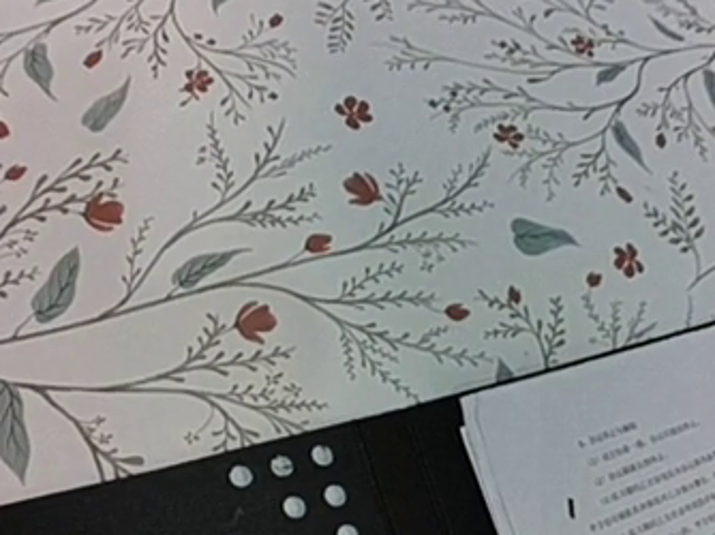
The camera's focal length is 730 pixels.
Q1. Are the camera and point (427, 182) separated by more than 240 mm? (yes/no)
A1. yes

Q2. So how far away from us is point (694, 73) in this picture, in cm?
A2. 39.3 cm

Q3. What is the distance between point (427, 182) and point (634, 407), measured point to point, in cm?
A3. 13.1 cm

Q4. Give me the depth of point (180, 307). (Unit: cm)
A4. 26.6 cm

